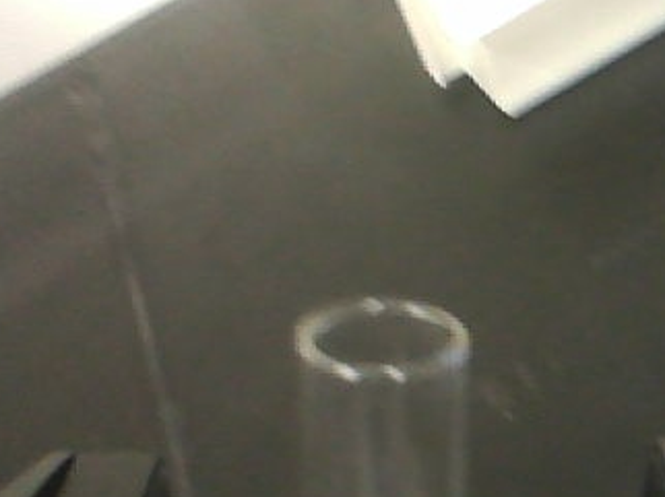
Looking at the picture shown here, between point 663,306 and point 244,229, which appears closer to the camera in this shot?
point 663,306

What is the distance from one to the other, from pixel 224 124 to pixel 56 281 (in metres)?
0.105

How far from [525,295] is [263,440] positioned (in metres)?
0.096

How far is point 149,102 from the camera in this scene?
21.23 inches

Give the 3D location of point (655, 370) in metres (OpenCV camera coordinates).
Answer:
(0.091, 0.034, 0.279)

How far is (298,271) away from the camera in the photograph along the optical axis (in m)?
0.384

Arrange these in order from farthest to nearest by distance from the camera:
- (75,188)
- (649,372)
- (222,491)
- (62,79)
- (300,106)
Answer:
(62,79), (75,188), (300,106), (222,491), (649,372)

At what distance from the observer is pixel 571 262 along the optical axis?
1.057 ft

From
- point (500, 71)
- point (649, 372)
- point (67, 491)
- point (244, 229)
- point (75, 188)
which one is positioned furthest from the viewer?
point (75, 188)

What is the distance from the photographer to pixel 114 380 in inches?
15.27

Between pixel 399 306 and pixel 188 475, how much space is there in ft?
0.288

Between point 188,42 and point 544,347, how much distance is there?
0.335 meters

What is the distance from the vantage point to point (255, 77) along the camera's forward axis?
0.506m

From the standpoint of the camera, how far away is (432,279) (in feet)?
1.137

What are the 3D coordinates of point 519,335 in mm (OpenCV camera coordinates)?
(58, 27, 311)

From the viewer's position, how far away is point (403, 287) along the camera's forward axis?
1.151 feet

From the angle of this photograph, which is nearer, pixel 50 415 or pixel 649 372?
pixel 649 372

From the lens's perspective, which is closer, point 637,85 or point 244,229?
point 637,85

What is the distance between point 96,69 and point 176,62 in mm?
65

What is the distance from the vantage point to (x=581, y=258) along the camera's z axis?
1.054ft

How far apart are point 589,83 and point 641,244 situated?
0.092 m

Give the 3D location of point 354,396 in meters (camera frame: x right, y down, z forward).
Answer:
(0.003, 0.020, 0.137)

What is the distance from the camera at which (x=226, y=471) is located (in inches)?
12.95
